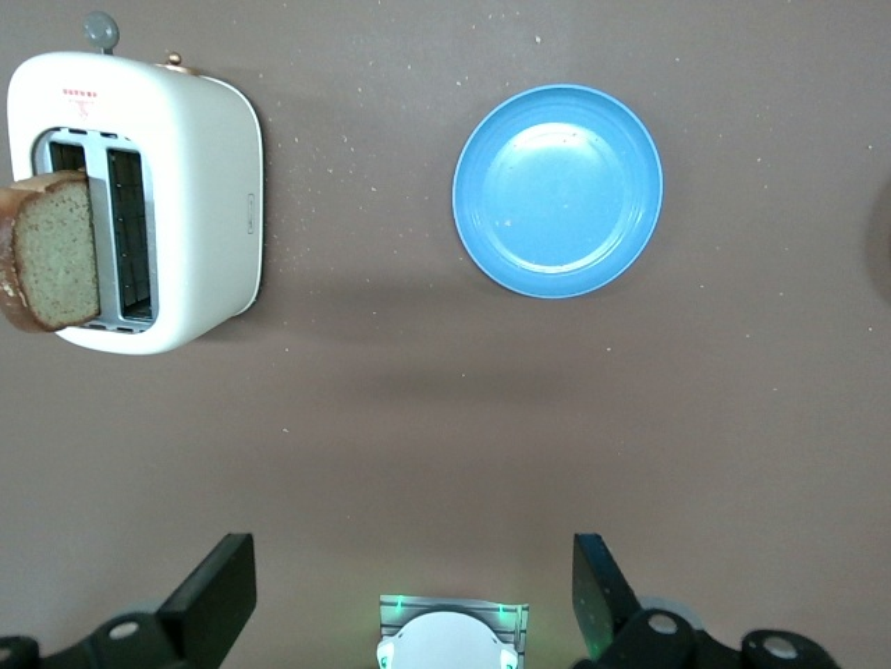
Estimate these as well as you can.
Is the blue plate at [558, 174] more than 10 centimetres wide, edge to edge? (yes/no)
yes

